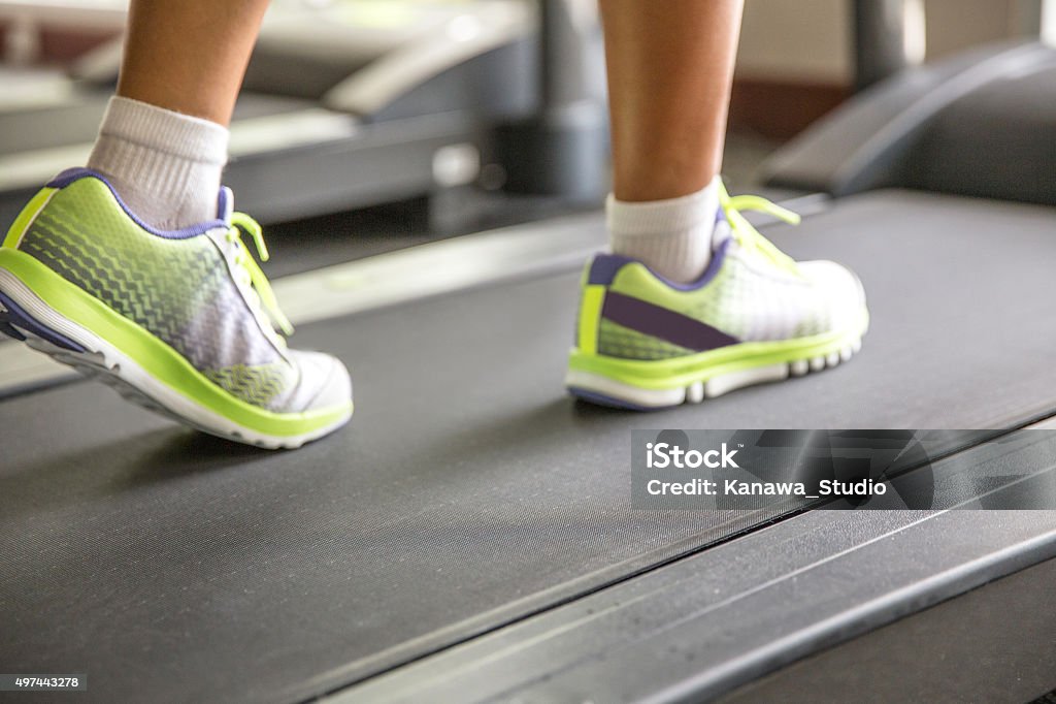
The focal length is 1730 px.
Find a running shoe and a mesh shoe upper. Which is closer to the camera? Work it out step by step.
Running shoe: at (712, 320), depth: about 142.5 cm
Mesh shoe upper: at (177, 296), depth: about 127.1 cm
Compare the depths: 127.1 < 142.5
Closer: mesh shoe upper
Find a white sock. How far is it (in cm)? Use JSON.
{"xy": [161, 162], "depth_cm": 125.7}
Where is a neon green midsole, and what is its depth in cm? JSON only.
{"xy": [714, 359], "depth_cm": 142.7}
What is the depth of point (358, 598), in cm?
113.8
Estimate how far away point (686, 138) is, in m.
1.38
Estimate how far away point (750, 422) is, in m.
1.37
